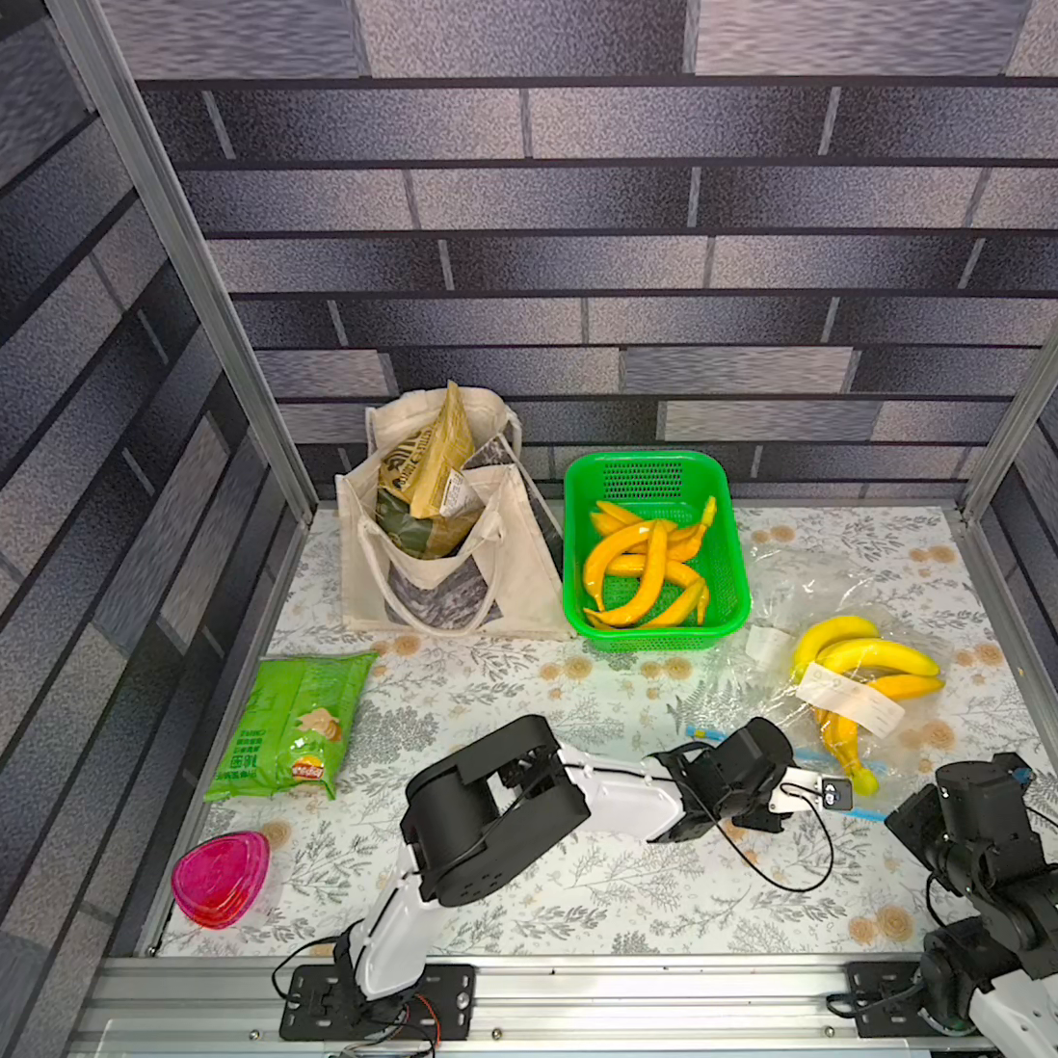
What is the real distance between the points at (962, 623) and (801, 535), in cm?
28.2
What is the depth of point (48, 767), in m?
0.699
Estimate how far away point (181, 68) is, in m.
0.766
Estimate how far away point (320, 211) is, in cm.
88.3
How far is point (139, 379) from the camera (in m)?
0.834
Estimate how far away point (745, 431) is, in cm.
116.6
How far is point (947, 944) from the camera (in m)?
0.667
